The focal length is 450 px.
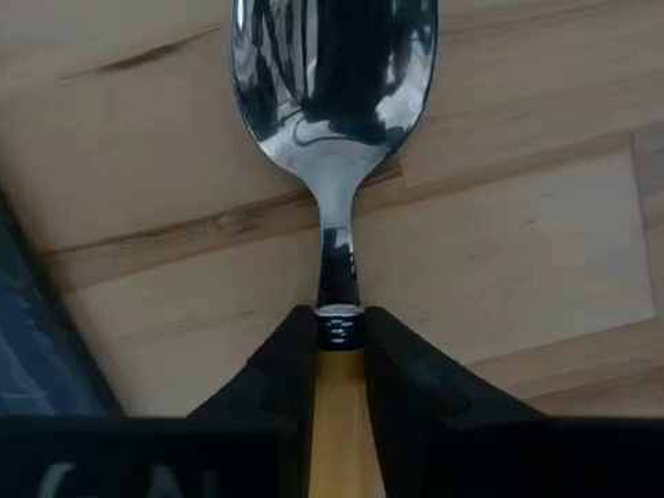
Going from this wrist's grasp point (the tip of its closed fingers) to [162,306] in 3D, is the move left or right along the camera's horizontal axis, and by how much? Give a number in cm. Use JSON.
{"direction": "left", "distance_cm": 4.0}

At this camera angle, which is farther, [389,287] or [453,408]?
[389,287]

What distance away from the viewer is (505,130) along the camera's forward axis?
0.301 feet

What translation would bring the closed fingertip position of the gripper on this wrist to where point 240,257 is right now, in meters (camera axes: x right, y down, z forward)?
(-0.022, -0.018, -0.014)

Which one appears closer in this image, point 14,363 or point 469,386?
point 469,386

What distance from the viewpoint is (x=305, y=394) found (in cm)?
6.5

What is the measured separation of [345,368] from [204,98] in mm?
61

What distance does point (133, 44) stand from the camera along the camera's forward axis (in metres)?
0.085

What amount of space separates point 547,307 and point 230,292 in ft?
0.228

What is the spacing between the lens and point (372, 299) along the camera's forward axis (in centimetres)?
9.9

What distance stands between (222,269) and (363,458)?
0.168 ft

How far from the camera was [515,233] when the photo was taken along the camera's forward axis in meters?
0.097

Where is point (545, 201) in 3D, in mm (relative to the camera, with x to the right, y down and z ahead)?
(44, -10, 95)

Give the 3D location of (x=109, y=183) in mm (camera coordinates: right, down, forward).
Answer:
(-47, -14, 92)

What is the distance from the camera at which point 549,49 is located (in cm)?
8.8

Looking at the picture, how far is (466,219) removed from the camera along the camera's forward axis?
96 mm

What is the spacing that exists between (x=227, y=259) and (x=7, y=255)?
0.048 meters

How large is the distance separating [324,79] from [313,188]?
2.0 centimetres

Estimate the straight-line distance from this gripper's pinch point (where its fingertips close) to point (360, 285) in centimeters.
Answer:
1.7

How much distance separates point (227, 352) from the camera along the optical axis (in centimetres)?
10.1

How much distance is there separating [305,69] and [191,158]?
0.029 m

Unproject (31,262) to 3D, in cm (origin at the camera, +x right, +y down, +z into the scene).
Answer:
(-6.7, 0.3, 9.4)

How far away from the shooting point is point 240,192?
92 millimetres
